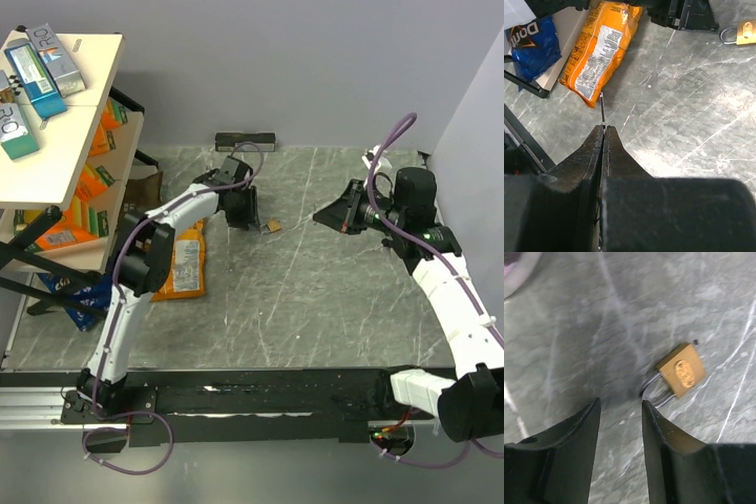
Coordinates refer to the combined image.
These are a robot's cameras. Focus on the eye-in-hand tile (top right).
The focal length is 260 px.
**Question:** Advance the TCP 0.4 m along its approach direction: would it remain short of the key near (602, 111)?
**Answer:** no

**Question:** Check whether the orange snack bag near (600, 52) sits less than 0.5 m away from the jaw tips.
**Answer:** yes

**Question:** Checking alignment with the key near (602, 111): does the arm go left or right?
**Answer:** left

